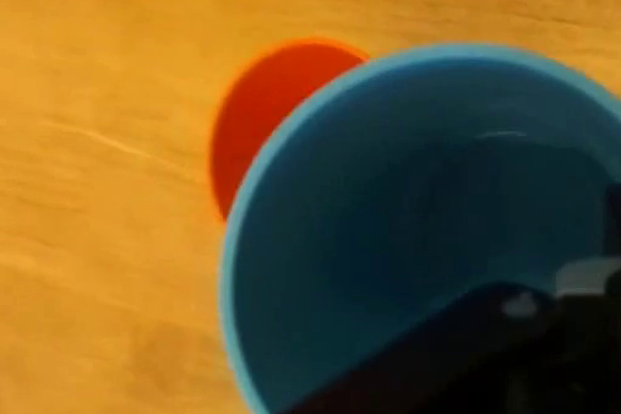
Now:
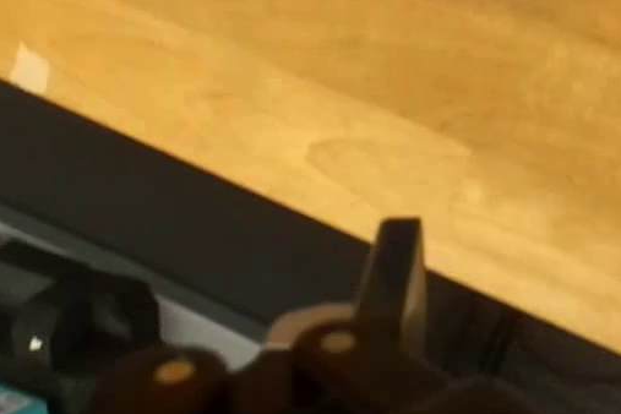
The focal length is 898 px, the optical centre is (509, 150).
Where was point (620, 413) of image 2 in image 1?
out of view
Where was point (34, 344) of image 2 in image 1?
out of view
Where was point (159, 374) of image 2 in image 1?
on the gripper
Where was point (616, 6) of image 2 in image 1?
hidden
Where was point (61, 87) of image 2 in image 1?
out of view
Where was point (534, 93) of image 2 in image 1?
out of view
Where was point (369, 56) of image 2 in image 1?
out of view
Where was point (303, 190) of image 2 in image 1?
out of view
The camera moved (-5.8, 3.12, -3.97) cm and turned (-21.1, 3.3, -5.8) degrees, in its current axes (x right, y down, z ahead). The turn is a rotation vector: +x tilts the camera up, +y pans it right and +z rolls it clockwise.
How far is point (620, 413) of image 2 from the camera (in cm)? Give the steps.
Same point in image 1: out of view, so can't triangulate
Depth by eye ≈ 134.9 cm
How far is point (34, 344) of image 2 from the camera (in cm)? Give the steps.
Same point in image 1: out of view, so can't triangulate
Depth by eye ≈ 80.1 cm
